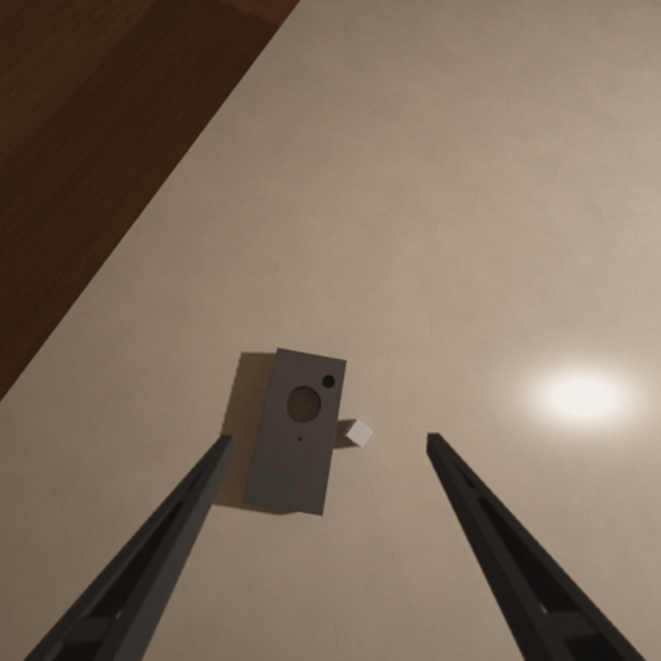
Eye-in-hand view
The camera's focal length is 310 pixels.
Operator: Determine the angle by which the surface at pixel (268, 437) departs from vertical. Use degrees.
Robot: 90°.
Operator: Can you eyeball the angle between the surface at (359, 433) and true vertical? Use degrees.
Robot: 90°.
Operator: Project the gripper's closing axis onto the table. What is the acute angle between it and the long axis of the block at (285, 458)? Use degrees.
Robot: 80°.
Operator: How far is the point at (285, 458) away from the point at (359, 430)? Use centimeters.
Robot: 9 cm.
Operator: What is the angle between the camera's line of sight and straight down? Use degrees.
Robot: 17°.
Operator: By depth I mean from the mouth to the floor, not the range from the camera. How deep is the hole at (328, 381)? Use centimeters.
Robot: 2 cm.
